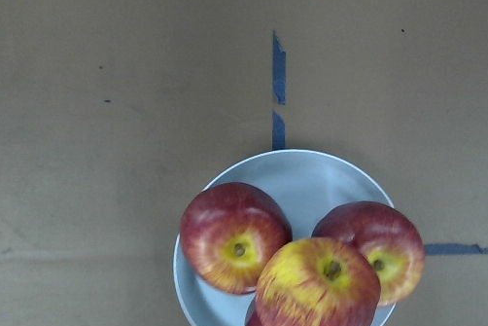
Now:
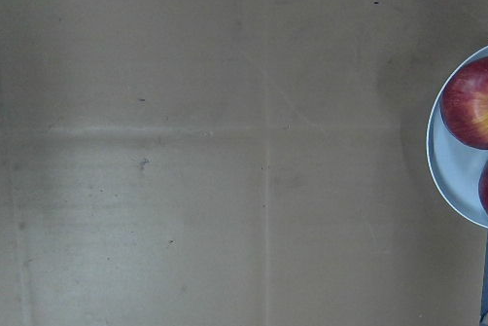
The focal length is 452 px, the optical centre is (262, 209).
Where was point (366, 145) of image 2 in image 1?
[112, 270]
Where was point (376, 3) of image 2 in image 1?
[108, 101]
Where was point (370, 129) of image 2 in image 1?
[115, 252]
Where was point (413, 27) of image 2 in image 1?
[158, 131]
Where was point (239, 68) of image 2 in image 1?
out of view
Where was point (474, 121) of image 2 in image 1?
[201, 270]
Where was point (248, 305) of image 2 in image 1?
out of view
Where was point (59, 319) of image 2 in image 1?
out of view
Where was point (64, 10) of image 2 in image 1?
out of view
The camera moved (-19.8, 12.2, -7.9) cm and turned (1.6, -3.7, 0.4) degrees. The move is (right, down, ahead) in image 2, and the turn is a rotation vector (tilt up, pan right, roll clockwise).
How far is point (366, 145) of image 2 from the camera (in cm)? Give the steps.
In image 1: (112, 270)
Lens distortion: small
With the camera's turn undone = (112, 270) rotated by (-1.6, 3.7, -0.4) degrees = (144, 283)
Shift in x = 144 - 366 = -222 px
Pixels from centre = 144 - 262 = -118 px
Depth = (focal length * move right - pixels from centre * move ahead) / shift = (452 * (-19.8) - (-118) * (-7.9)) / (-222) = (-8949.6 - 932.2) / (-222) = -9881.8 / (-222) = 44.5 cm
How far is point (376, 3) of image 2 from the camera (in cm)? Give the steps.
In image 1: (108, 101)
Lens distortion: small
With the camera's turn undone = (108, 101) rotated by (-1.6, 3.7, -0.4) degrees = (140, 117)
Shift in x = 140 - 376 = -236 px
Pixels from centre = 140 - 262 = -122 px
Depth = (focal length * move right - pixels from centre * move ahead) / shift = (452 * (-19.8) - (-122) * (-7.9)) / (-236) = (-8949.6 - 963.8) / (-236) = -9913.4 / (-236) = 42.0 cm
